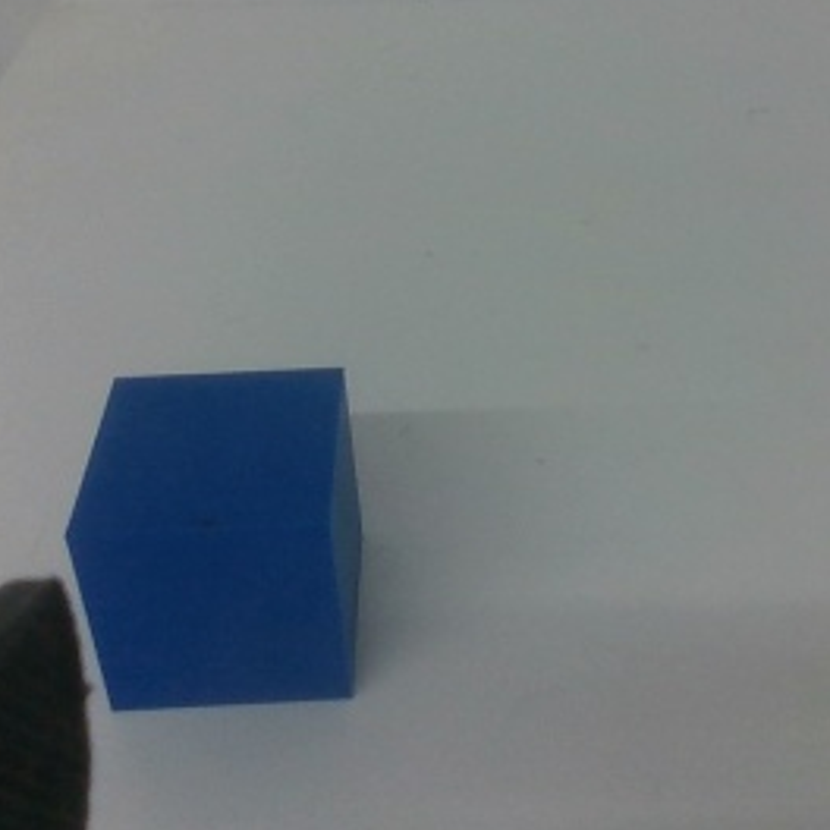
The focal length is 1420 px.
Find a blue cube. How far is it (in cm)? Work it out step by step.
Location: (215, 517)
Endpoints: (205, 374), (222, 704)
Apparent span = sqrt((222 - 205)**2 + (704 - 374)**2) = 330 px
Actual span ~ 6.8 cm
Depth = focal length * actual span / apparent span = 1420 * 6.8 / 330 = 29.3 cm
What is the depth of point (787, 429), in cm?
36.4
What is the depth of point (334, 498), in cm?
27.6
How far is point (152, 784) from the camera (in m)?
0.28
